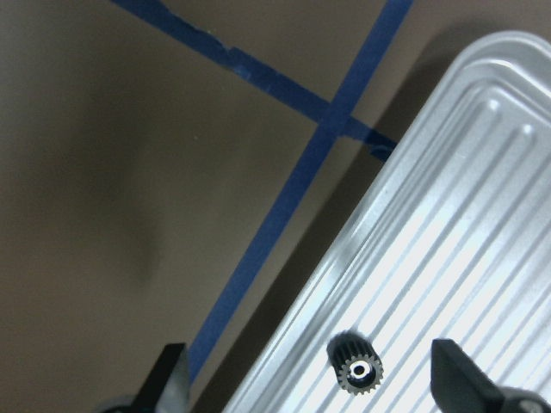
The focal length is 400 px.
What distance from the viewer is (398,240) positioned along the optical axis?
0.18 metres

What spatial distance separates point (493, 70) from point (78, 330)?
0.22 m

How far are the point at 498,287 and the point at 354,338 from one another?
7.2 cm

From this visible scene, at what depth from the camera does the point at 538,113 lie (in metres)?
0.17

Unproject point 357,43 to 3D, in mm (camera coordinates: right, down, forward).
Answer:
(34, -69, 168)

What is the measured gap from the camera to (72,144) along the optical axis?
0.17 metres

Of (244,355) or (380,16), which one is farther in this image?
(244,355)

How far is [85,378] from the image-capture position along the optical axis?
0.19m

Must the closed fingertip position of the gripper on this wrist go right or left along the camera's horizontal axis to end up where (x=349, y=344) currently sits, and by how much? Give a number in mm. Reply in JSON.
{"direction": "right", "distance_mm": 22}

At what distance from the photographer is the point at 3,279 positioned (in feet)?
0.58

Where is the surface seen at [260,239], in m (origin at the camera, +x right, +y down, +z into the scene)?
(-0.007, 0.014, 0.181)

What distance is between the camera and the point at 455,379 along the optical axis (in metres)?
0.13

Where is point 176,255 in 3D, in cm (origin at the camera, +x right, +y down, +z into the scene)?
(-4.5, 2.2, 18.1)

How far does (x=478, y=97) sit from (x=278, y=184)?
0.09m

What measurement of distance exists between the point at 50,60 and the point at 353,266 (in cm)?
15.6

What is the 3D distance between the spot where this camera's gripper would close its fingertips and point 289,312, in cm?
2.8

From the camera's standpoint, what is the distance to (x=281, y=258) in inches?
7.20

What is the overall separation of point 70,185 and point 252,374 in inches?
4.69

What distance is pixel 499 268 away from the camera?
0.19 m

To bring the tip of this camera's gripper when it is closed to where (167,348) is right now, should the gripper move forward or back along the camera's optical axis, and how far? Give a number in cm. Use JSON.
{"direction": "back", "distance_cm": 2.0}

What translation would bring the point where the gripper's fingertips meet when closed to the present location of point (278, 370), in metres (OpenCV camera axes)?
(-0.011, 0.020, 0.030)

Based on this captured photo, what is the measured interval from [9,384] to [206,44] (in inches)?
7.12

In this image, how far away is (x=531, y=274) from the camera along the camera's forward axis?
188 millimetres

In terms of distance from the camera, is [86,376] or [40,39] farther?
[86,376]
